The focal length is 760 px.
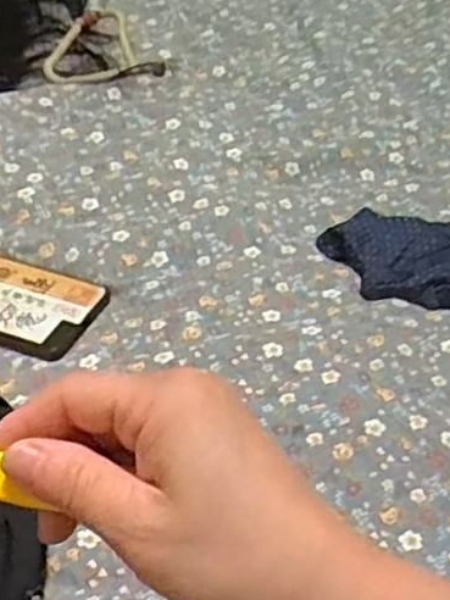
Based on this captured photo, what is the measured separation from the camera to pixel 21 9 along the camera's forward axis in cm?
90.3

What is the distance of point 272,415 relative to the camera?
46.5 cm

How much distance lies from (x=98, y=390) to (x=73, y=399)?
0.033 ft

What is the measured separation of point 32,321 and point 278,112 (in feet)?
1.10

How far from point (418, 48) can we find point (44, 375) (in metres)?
0.57

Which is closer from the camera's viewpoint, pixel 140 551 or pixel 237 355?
pixel 140 551

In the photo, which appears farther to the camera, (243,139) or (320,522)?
(243,139)

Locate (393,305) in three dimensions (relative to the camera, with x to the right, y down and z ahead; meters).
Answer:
(0.123, 0.005, 0.549)

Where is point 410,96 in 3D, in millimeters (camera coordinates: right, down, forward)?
(184, -197, 767)

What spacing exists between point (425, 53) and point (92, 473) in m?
0.72

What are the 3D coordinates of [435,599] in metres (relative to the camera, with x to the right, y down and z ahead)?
(0.068, 0.097, 0.233)

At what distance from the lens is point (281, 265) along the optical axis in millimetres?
582

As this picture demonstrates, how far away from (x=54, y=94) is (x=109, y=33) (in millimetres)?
148

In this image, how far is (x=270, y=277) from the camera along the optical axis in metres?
0.57

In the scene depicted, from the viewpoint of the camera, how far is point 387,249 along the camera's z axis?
1.893ft

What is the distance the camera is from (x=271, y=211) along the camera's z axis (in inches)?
24.72

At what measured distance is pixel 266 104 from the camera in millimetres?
762

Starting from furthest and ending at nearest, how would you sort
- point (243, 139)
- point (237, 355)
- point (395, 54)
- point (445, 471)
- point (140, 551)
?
point (395, 54) → point (243, 139) → point (237, 355) → point (445, 471) → point (140, 551)

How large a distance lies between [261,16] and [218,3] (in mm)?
56

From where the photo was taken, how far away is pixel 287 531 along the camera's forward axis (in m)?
0.23

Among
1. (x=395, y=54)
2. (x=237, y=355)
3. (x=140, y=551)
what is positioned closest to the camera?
(x=140, y=551)

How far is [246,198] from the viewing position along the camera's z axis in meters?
0.63

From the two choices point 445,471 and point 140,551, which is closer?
point 140,551
